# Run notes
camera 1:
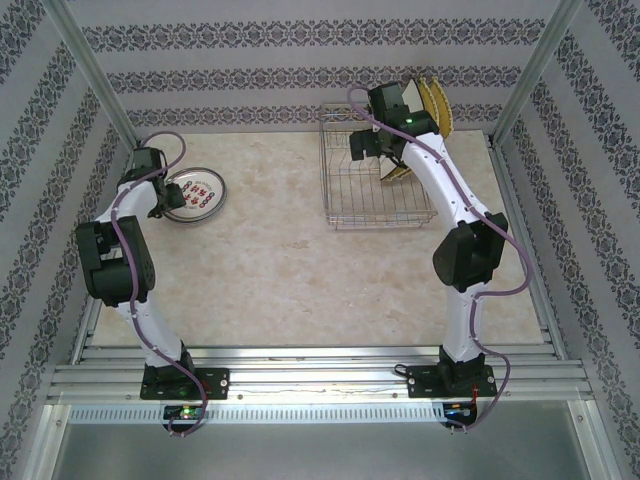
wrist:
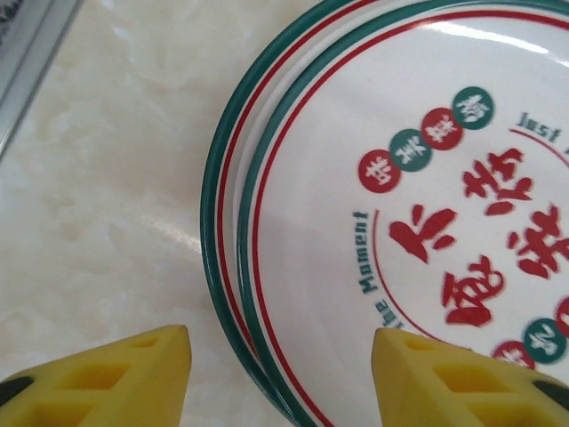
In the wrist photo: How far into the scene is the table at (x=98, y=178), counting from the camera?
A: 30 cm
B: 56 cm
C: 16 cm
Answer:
C
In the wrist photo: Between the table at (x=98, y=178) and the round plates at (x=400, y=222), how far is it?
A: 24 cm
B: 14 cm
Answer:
B
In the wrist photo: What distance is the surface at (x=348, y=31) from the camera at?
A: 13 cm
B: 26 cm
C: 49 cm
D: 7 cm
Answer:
A
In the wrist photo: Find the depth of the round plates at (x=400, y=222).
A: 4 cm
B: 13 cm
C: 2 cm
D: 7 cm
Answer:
B
